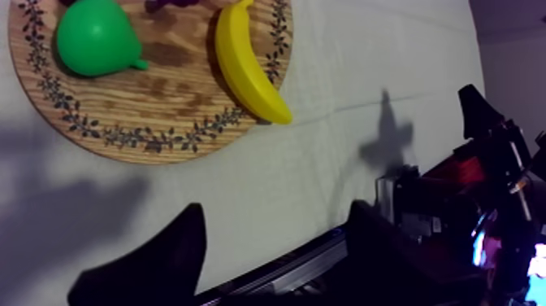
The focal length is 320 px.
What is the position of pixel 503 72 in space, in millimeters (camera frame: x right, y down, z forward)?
(1309, -474, 1384)

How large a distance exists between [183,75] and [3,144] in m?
0.20

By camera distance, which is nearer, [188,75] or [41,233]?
[41,233]

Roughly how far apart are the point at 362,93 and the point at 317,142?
13.1 centimetres

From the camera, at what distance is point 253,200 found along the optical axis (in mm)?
371

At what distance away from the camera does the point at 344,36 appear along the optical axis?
466 mm

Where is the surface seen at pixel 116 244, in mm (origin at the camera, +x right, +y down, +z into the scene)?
(-156, 89, 279)

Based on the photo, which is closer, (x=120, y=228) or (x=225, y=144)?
(x=120, y=228)

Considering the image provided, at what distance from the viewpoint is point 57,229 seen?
0.24 m

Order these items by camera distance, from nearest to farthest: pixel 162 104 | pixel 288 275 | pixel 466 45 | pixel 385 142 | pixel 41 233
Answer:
pixel 41 233 < pixel 162 104 < pixel 288 275 < pixel 385 142 < pixel 466 45

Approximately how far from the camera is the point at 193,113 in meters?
0.32

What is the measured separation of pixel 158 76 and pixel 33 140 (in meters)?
0.14

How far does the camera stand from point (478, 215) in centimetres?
37.6

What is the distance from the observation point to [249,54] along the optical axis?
320 mm

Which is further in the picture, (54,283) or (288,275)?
(288,275)

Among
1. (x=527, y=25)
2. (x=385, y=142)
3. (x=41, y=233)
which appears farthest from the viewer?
(x=527, y=25)

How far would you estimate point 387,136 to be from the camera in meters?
0.52

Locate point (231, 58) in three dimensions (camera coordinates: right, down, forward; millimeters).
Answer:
(-43, -101, 316)

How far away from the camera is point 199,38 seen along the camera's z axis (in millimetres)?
330

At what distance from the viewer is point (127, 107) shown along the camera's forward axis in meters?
0.28

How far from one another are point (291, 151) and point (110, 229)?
23.6cm

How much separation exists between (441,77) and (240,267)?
0.64m

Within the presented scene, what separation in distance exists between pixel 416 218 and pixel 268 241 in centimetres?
25.6
